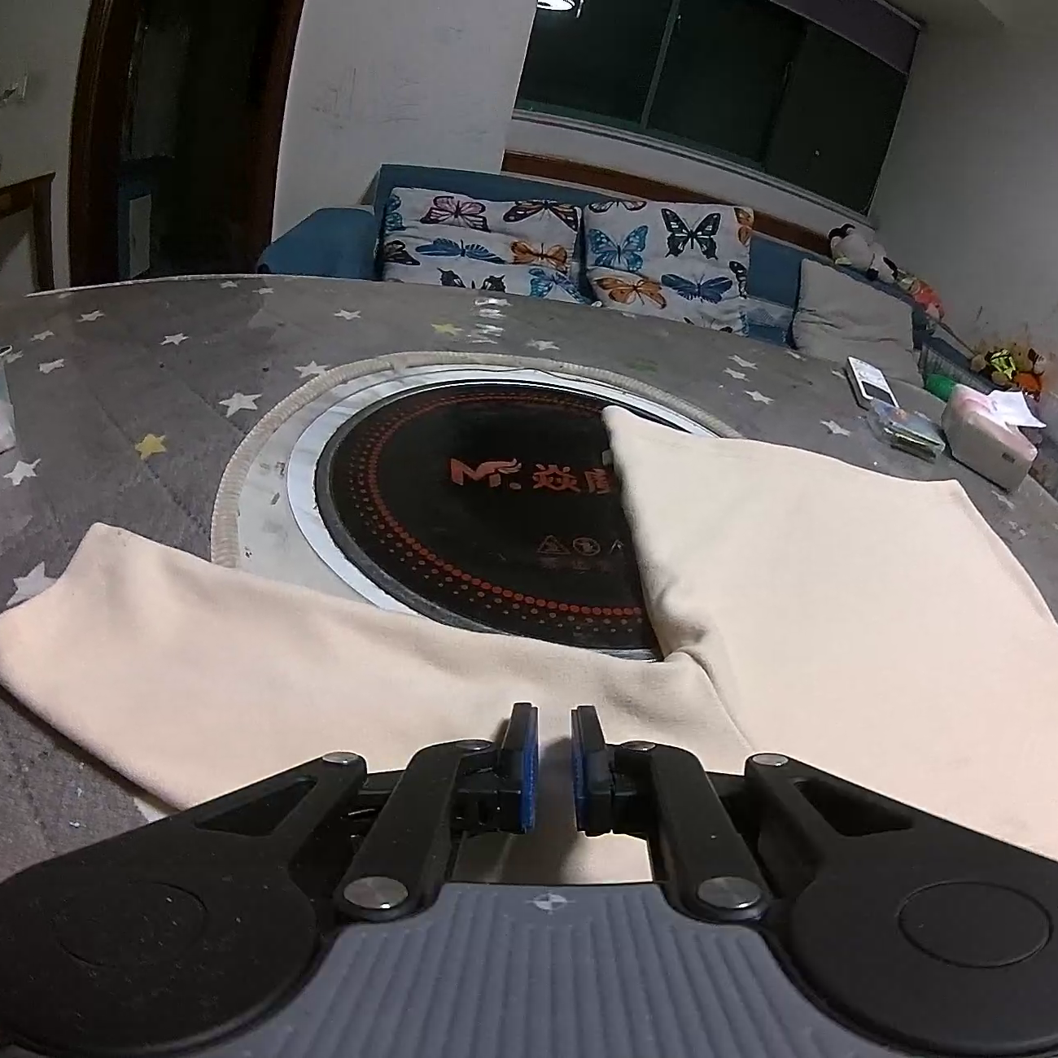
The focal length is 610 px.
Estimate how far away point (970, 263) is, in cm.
202.2
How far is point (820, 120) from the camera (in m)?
2.26
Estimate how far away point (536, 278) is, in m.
1.64
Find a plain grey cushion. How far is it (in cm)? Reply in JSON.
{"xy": [845, 317], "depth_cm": 202.7}
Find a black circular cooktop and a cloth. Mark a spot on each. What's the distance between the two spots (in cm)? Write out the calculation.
Black circular cooktop: at (474, 501), depth ≈ 27.3 cm
Cloth: at (795, 574), depth ≈ 26.7 cm
Difference across the image ≈ 15.2 cm
Depth difference = 27.3 - 26.7 = 0.6 cm
Straight-line distance = √(difference across the image² + depth difference²) = √(15.2² + 0.6²) = 15.2 cm
